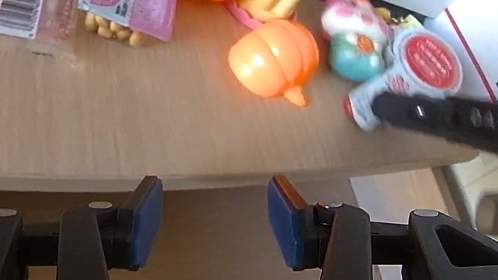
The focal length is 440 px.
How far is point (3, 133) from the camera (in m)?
0.160
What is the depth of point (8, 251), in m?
0.075
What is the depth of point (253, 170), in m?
0.210
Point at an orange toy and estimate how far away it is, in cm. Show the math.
Pixel: (276, 59)
Edge pixels: (232, 46), (315, 69)
Span in the image = √((315 − 232)² + (69 − 46)²) = 86 px
True span ≈ 5.0 cm
Distance = focal length × true span / span in the image = 440 × 5.0 / 86 = 25.6 cm
